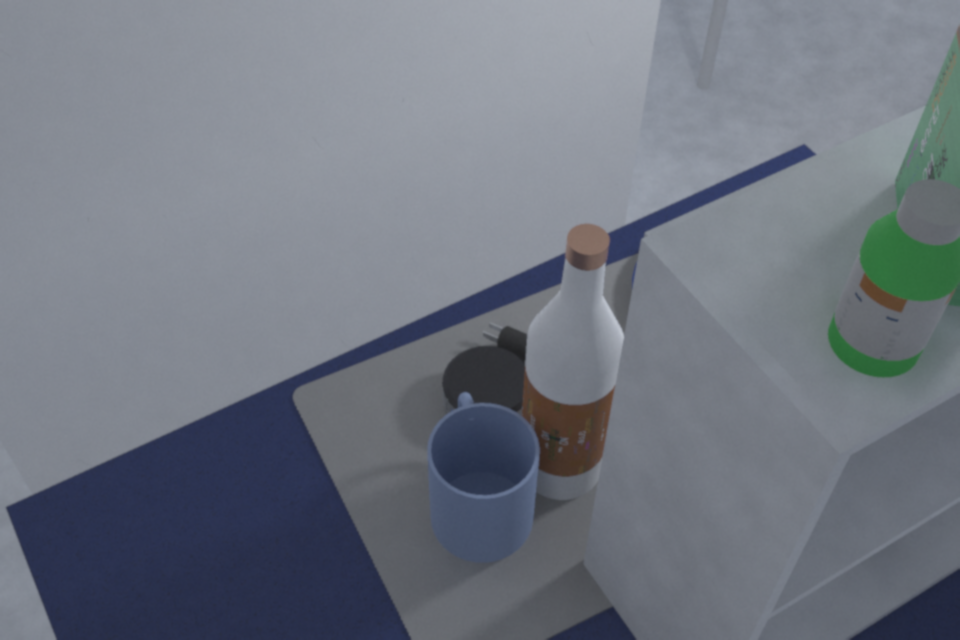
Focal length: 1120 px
**How much further from the lens than the spot at pixel (905, 280) is the mug at (482, 466)?
A: 104.2 cm
B: 70.6 cm
C: 47.8 cm**
C: 47.8 cm

**Compute the depth of the spot at pixel (80, 33) in camera coordinates.
A: 104.9 cm
B: 211.4 cm
C: 52.1 cm
D: 426.1 cm**
A: 104.9 cm

**How far into the scene is the spot at pixel (433, 416), counting from the camera?
A: 105.7 cm
B: 195.4 cm**
A: 105.7 cm

**Which is more close to camera, the bottle at (900, 282) or the spot at pixel (365, 153)?
A: the spot at pixel (365, 153)
B: the bottle at (900, 282)**
B: the bottle at (900, 282)

**how far between the spot at pixel (80, 33) and the mug at (482, 466)
A: 11.6 cm
B: 5.3 cm
C: 25.2 cm
D: 55.0 cm**
D: 55.0 cm

**Depth reading at the spot at pixel (909, 577)?
A: 156.8 cm
B: 94.7 cm**
B: 94.7 cm

**Quick one: the spot at pixel (954, 577) nearer the lens than the spot at pixel (776, 118)?
A: Yes
B: No**
A: Yes

